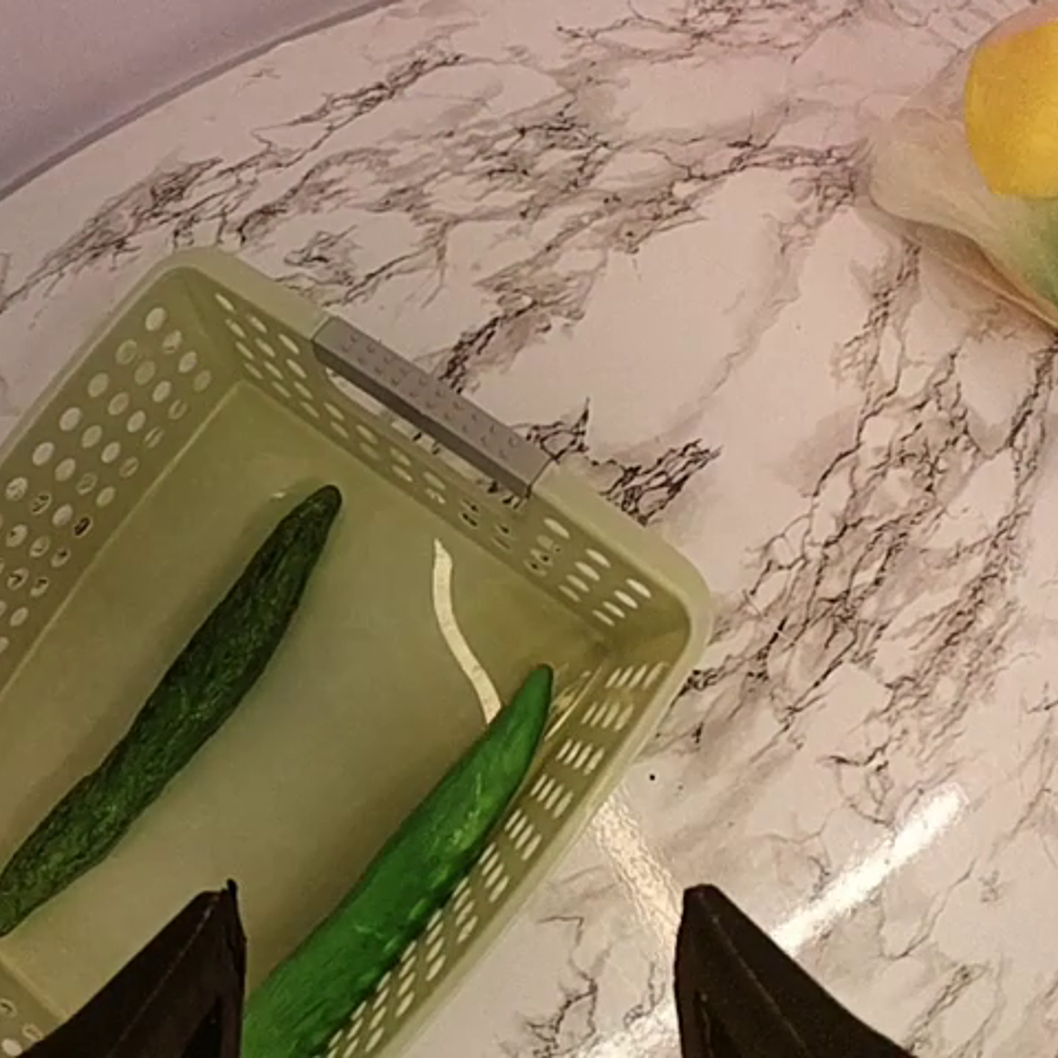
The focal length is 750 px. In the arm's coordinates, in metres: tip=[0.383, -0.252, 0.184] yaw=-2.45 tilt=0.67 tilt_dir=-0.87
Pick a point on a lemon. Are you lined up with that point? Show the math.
Lemon: at (1041, 155)
Where the gripper would land if lowered straight down: (461, 810)
Offset right in the image ≈ 0.240 m
Offset up in the image ≈ 0.227 m
Image right, in the arm's axes = (cos(yaw), sin(yaw)) = (cos(-2.45), sin(-2.45)) = (-0.770, -0.638)
Image up, in the arm's axes = (-sin(yaw), cos(yaw)) = (0.638, -0.770)
Move = offset right × image right + offset up × image up = 0.240 × (-0.770, -0.638) + 0.227 × (0.638, -0.770) = (-0.040, -0.328) m
Target = tip + move = (0.383, -0.252) + (-0.040, -0.328) = (0.343, -0.580) m
Distance to move = √((-0.040)² + (-0.328)²) = 0.330 m
Lined up (within 0.02 m)? 0.330 ≥ 0.02, so no
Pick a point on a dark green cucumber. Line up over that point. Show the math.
Dark green cucumber: at (228, 651)
Where the gripper would land if lowered straight down: (461, 810)
Offset right in the image ≈ -0.080 m
Offset up in the image ≈ 0.054 m
Image right, in the arm's axes = (cos(yaw), sin(yaw)) = (cos(-2.45), sin(-2.45)) = (-0.770, -0.638)
Image up, in the arm's axes = (-sin(yaw), cos(yaw)) = (0.638, -0.770)
Move = offset right × image right + offset up × image up = -0.080 × (-0.770, -0.638) + 0.054 × (0.638, -0.770) = (0.096, 0.009) m
Target = tip + move = (0.383, -0.252) + (0.096, 0.009) = (0.479, -0.243) m
Distance to move = √(0.096² + 0.009²) = 0.096 m
Lined up before moving (within 0.02 m)? 0.096 ≥ 0.02, so no
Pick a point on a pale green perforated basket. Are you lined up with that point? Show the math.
Pale green perforated basket: at (477, 563)
Where the gripper would land if lowered straight down: (461, 810)
Offset right in the image ≈ 0.008 m
Offset up in the image ≈ 0.090 m
Image right, in the arm's axes = (cos(yaw), sin(yaw)) = (cos(-2.45), sin(-2.45)) = (-0.770, -0.638)
Image up, in the arm's axes = (-sin(yaw), cos(yaw)) = (0.638, -0.770)
Move = offset right × image right + offset up × image up = 0.008 × (-0.770, -0.638) + 0.090 × (0.638, -0.770) = (0.051, -0.074) m
Target = tip + move = (0.383, -0.252) + (0.051, -0.074) = (0.434, -0.326) m
Distance to move = √(0.051² + (-0.074)²) = 0.090 m
Lined up (within 0.02 m)? 0.090 ≥ 0.02, so no
